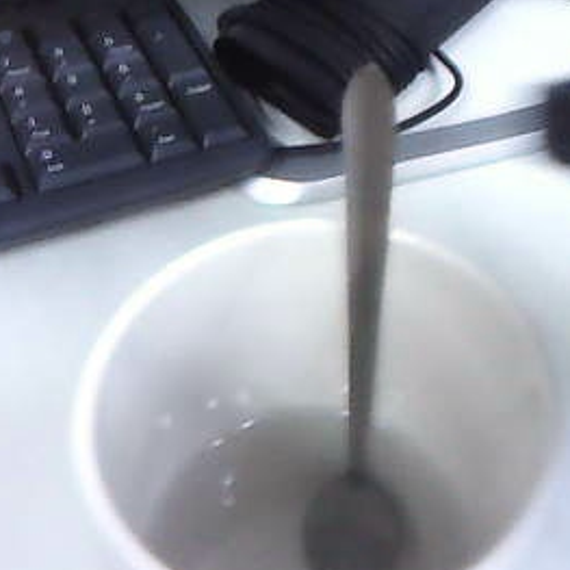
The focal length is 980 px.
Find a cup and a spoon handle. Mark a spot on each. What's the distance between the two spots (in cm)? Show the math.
Cup: at (211, 395), depth ≈ 21.4 cm
Spoon handle: at (365, 113), depth ≈ 17.3 cm
Gap in the image plane ≈ 6.9 cm
Depth gap = 21.4 - 17.3 = 4.1 cm
Total distance = √(gap in the image plane² + depth gap²) = √(6.9² + 4.1²) = 8.0 cm
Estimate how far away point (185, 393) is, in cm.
20.6
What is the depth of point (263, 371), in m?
0.22
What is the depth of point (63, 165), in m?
0.34
